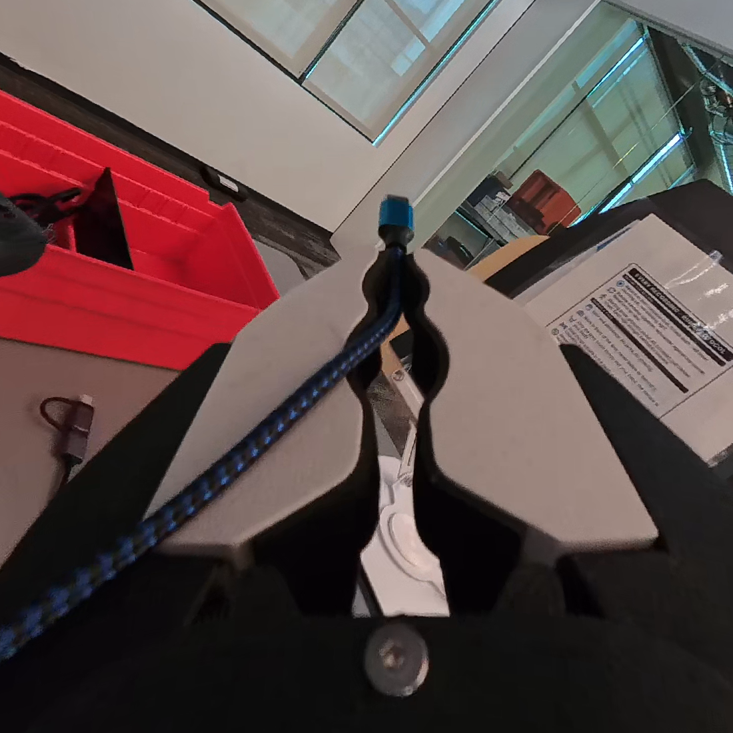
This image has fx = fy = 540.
<question>i need the depth for the red bin at 96,269
In cm, please.</question>
<answer>The distance from the camera to the red bin at 96,269 is 40 centimeters.</answer>
<question>What distance is there between the point at 453,662 and the point at 696,488 in cm?</question>
<answer>Between the point at 453,662 and the point at 696,488, the distance is 4 centimeters.</answer>
<question>How far is the point at 696,36 from where the picture was taken in cm?</question>
<answer>From the lens, the point at 696,36 is about 254 centimeters away.</answer>
